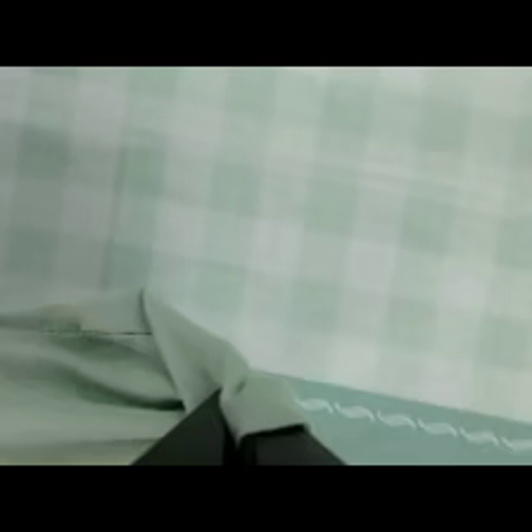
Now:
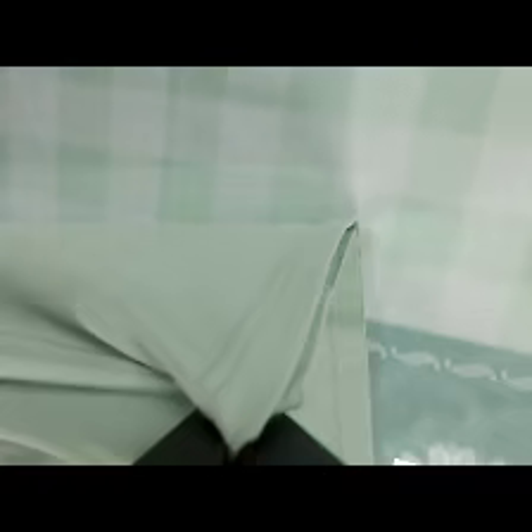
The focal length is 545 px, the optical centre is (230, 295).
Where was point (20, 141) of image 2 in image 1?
out of view
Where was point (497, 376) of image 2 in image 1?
[381, 412]
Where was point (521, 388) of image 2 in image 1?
[398, 421]
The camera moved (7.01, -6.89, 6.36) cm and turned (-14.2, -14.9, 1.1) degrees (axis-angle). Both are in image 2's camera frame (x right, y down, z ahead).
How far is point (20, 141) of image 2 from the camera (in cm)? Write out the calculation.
In image 1: out of view, so can't triangulate
Depth ≈ 39.7 cm
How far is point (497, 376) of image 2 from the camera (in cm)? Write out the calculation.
In image 1: (381, 412)
Lens distortion: small
Corrected for the turn = (381, 412) rotated by (14.2, 14.9, -1.1) degrees = (546, 275)
Disparity in y = 275 - 376 = -101 px
Pixels from centre = 275 - 295 = -20 px
Depth = (focal length * move down - pixels from centre * move ahead) / disparity = (545 * (-6.89) - (-20) * 6.36) / (-101) = (-3755.05 - (-127.2)) / (-101) = -3627.85 / (-101) = 35.9 cm
